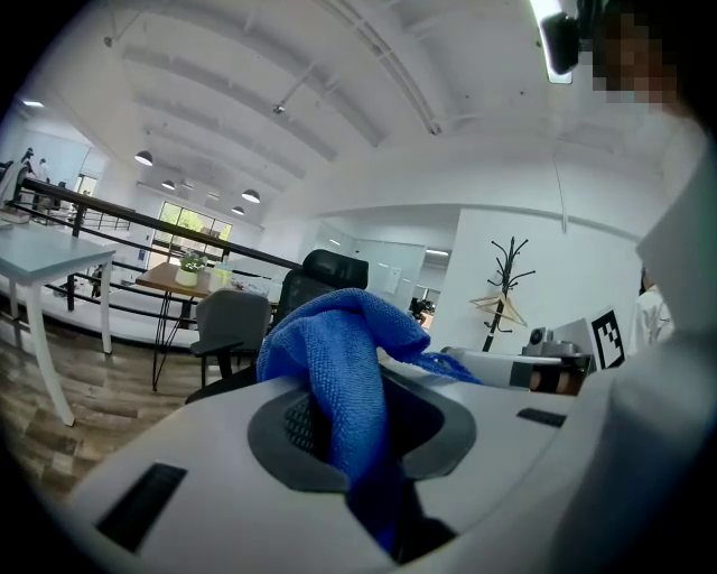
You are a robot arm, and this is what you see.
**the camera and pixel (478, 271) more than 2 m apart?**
no

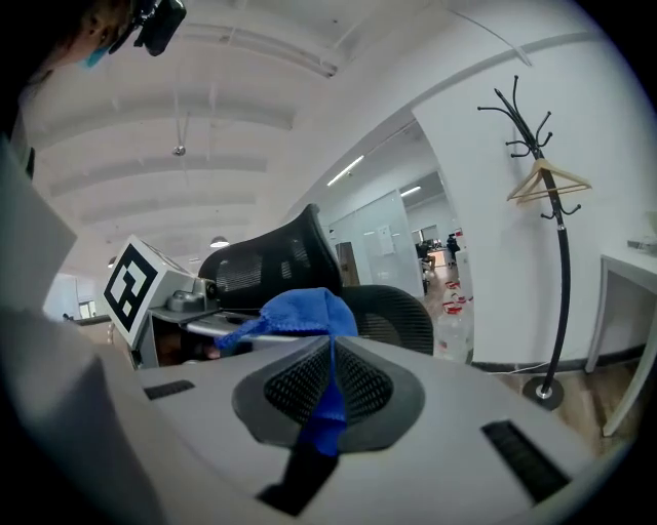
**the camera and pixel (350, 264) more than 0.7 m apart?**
yes

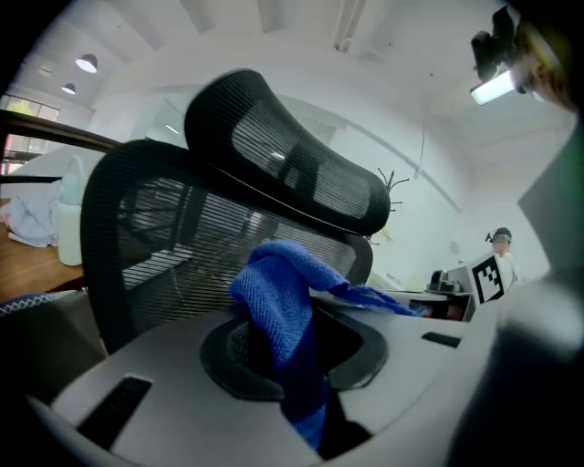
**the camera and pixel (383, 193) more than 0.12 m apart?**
yes

